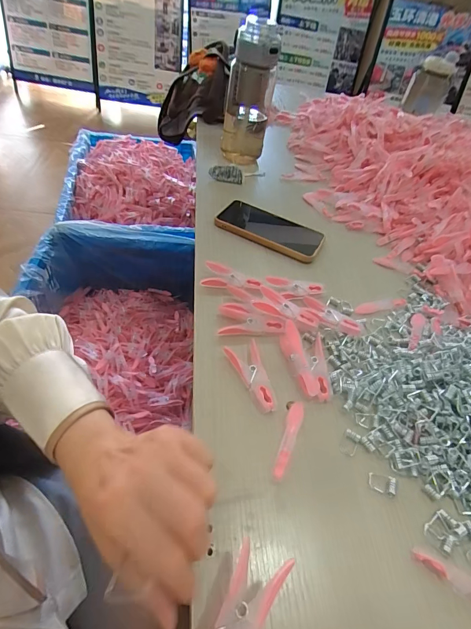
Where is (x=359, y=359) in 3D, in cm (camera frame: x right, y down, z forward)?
(13.5, 5.0, 38.1)

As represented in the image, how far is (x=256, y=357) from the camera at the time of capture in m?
0.352

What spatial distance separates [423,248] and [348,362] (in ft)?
0.913

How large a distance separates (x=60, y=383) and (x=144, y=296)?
0.809 m

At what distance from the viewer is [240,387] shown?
34.7 centimetres

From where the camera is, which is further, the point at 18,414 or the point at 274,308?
the point at 274,308

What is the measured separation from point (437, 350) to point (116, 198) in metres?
1.006

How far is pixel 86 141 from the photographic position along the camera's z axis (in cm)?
131.2

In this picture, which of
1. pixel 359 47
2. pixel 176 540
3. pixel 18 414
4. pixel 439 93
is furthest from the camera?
pixel 359 47

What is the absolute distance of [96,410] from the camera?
28.4 centimetres

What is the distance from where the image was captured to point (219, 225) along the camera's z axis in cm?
51.4

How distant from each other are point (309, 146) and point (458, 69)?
2.140 meters

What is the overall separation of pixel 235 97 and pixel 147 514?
0.645 m

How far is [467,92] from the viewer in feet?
7.175

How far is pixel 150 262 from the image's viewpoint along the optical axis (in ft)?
3.386

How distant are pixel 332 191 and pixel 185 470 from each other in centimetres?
55.4

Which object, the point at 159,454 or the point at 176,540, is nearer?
the point at 176,540

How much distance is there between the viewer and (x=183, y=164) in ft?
4.348

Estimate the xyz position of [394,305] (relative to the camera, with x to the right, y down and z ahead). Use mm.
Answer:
(206, -12, 451)

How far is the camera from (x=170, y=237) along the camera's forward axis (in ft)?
3.317

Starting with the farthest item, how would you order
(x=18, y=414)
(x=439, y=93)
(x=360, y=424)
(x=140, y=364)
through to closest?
(x=439, y=93), (x=140, y=364), (x=360, y=424), (x=18, y=414)

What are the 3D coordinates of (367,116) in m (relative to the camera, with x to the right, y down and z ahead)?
(0.282, -0.423, 0.747)
